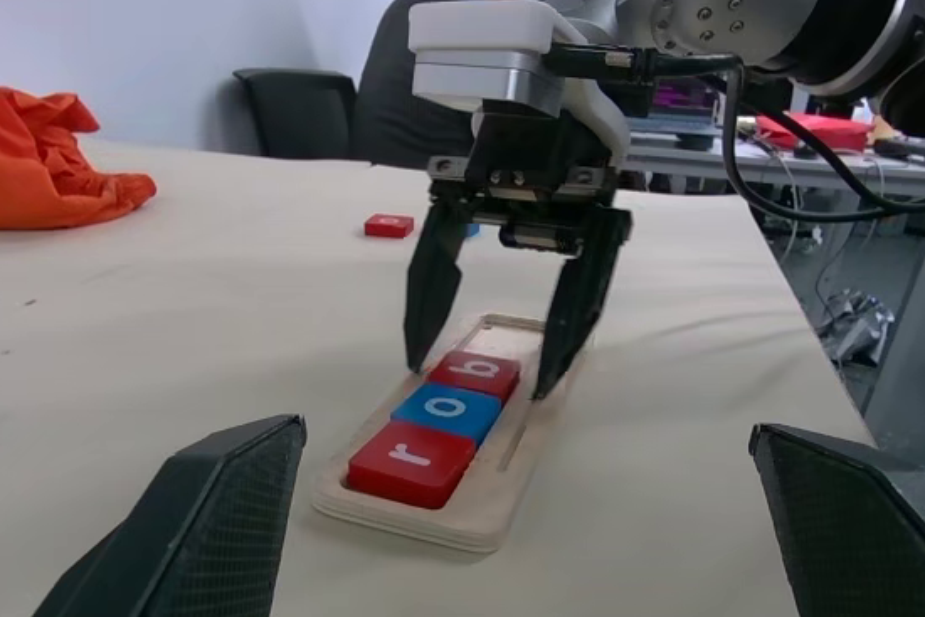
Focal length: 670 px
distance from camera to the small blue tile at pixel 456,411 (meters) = 0.224
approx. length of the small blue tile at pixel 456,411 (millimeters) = 30
